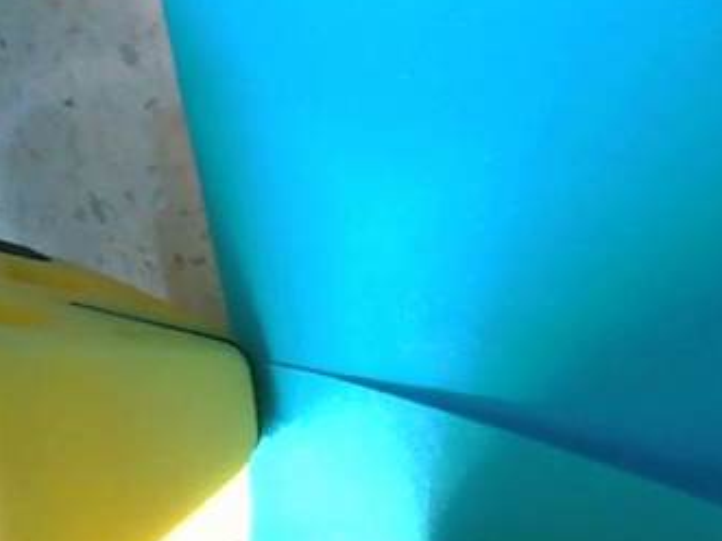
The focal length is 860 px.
Prompt: Could you estimate how far the point at <16, 435> is from the camera?
Response: approximately 81 mm

Prompt: Could you estimate how far the point at <334, 25> is from the camera?
Response: approximately 84 mm

Prompt: Could you estimate how far the point at <158, 210> is from the camera?
Response: approximately 118 mm

Prompt: Could you estimate how far the point at <332, 404> is from the camera?
Response: approximately 98 mm

Prompt: Could you estimate how far the point at <286, 308> is from the camera?
Response: approximately 100 mm

Prompt: Could you estimate how far the point at <319, 513> is from the camera?
Response: approximately 105 mm

Prompt: What distance separates the point at <705, 51> from the camera?
Response: approximately 57 mm

